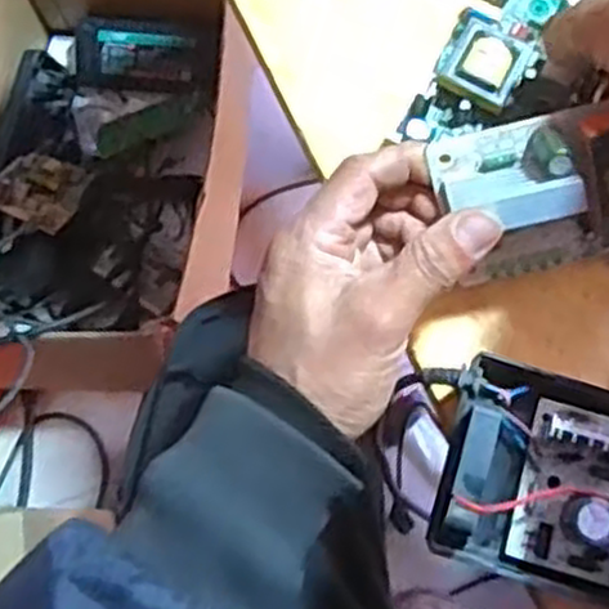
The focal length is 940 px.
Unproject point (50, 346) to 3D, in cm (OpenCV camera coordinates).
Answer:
(-25.8, 3.9, 100.5)

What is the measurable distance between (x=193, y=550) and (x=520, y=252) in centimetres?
19.0

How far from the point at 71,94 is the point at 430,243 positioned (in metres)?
0.77

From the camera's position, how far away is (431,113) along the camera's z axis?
46.0 centimetres

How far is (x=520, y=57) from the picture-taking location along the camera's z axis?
0.45 metres

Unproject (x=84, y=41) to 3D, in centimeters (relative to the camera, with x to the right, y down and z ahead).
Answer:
(-24.1, -28.9, 101.7)

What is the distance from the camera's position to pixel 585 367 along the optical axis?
16.99 inches

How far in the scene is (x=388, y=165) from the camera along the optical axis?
1.312ft

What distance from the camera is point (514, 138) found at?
0.40m

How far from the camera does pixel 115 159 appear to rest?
101.7 cm

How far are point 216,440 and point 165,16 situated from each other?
29.67 inches

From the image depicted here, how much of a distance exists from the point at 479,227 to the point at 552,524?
0.13m

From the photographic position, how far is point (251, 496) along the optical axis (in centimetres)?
37.1

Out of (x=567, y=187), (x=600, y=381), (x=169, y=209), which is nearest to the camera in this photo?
(x=567, y=187)

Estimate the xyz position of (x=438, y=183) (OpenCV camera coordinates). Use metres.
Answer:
(0.059, -0.054, 0.410)

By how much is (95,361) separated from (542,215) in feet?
2.36

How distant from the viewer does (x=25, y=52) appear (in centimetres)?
98.3

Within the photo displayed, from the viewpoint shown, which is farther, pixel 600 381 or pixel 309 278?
pixel 600 381

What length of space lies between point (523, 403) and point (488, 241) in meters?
0.09

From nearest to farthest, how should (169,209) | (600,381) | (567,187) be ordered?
(567,187) → (600,381) → (169,209)

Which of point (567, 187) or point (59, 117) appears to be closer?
point (567, 187)

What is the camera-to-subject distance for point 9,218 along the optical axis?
943 millimetres

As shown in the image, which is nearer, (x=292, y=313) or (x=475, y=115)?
(x=292, y=313)
